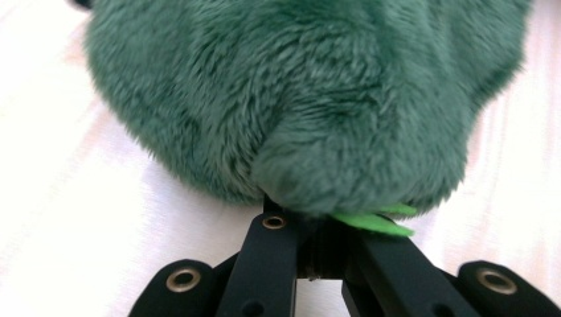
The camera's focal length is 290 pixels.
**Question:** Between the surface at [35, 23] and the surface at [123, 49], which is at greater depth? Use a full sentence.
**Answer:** Measured from the camera, the farther of the surface at [35, 23] and the surface at [123, 49] is the surface at [35, 23].

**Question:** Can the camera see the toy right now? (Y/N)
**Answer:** Y

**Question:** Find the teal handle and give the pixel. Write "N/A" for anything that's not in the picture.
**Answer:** N/A

